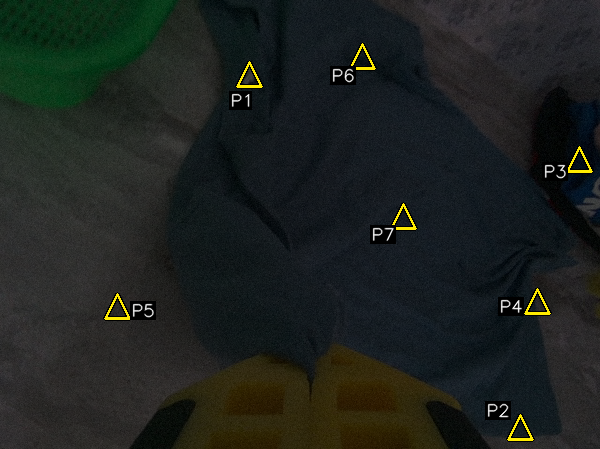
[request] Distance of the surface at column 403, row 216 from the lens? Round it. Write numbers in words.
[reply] forty-one centimetres
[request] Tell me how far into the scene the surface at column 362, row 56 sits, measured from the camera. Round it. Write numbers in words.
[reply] forty-three centimetres
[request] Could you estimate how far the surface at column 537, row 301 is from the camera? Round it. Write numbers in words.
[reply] forty-eight centimetres
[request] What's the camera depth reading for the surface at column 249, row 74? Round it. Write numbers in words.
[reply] thirty-three centimetres
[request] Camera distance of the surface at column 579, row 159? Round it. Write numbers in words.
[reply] fifty-two centimetres
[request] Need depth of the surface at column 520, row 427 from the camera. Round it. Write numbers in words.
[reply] thirty-nine centimetres
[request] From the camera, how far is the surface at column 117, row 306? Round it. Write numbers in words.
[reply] twenty-four centimetres
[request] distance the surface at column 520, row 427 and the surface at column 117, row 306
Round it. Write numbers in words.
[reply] forty-two centimetres
